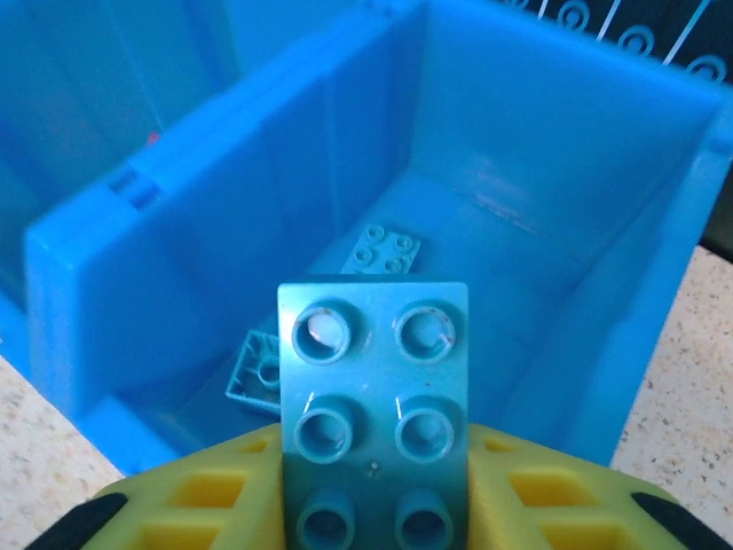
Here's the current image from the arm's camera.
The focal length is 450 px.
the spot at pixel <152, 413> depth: 6.7 inches
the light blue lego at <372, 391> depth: 2.9 inches
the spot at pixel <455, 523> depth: 3.0 inches
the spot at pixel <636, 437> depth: 8.4 inches
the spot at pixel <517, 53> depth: 8.0 inches
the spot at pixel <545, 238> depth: 10.3 inches
